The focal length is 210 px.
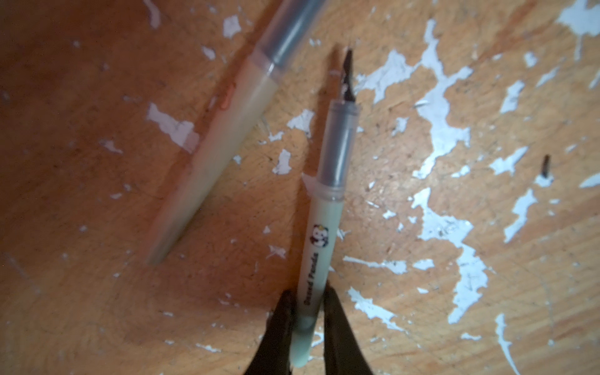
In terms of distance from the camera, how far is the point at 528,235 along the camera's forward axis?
9.2 centimetres

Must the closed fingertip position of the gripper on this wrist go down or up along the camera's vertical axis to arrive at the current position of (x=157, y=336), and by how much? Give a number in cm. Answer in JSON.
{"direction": "down", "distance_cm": 2.0}

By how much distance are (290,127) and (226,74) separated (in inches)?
1.04

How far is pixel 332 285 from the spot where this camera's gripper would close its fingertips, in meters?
0.01

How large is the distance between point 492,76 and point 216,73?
95mm

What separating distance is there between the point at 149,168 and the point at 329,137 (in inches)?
2.65

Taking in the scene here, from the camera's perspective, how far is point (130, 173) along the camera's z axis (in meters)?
0.08

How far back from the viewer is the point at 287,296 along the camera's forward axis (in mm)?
88

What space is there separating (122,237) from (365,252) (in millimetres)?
102

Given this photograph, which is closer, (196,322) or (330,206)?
(330,206)

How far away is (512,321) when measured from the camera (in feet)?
0.35

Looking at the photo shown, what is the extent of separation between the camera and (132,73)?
70mm

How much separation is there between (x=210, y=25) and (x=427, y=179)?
0.301ft

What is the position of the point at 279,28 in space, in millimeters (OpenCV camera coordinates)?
(-7, -40, 60)

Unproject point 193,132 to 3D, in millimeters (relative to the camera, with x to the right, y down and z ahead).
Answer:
(-40, -16, 76)

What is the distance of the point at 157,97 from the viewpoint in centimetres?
7.2

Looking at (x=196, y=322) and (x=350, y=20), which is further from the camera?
(x=196, y=322)

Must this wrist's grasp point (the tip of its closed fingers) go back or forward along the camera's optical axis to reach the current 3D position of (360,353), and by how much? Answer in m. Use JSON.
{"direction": "back", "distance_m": 0.033}

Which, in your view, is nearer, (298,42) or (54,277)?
(298,42)

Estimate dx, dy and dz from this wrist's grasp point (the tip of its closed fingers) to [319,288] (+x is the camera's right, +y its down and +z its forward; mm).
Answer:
(6, -10, -10)

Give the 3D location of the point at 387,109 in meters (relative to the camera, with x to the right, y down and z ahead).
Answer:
(0.029, -0.023, 0.075)

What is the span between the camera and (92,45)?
0.220ft

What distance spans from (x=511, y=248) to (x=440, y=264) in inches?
1.25

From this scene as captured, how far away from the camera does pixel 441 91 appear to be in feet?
0.24

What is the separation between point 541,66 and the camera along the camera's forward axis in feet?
0.24
